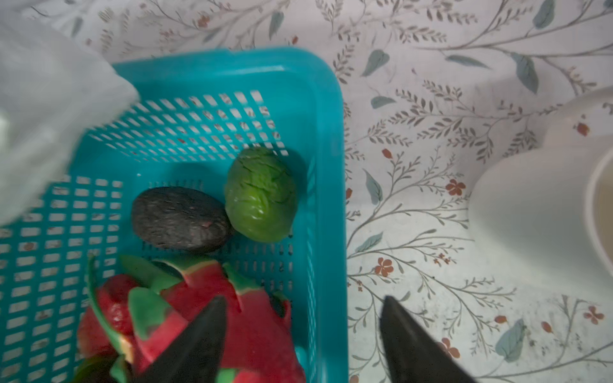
### In the actual world, point (477, 234) is how far from point (164, 125), in millimetres? Roughly is fine. Answer in JSON.
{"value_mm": 267}

### In the actual world, point (110, 264) is how far from point (296, 56), in millimetres? Roughly is fine. Answer in JSON.
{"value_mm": 261}

### In the actual world, point (396, 144) is how far from point (55, 367), in millimetres? Roughly is fine. Answer in JSON.
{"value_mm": 344}

### Does point (477, 234) lie farther from the camera than point (296, 56)? Answer in JSON.
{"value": true}

### Depth of point (55, 367) from the viewer, in millimetres? Roughly is fine. Answer in JSON.
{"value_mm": 178}

### Determine whether point (396, 144) or point (143, 17) is closer to the camera. Answer in JSON.
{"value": "point (396, 144)"}

